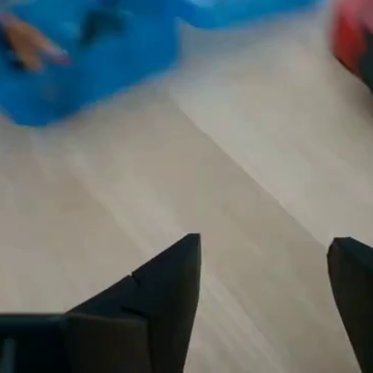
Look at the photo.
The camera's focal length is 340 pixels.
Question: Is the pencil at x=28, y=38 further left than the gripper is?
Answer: Yes

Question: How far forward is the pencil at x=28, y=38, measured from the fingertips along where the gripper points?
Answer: About 7.6 in

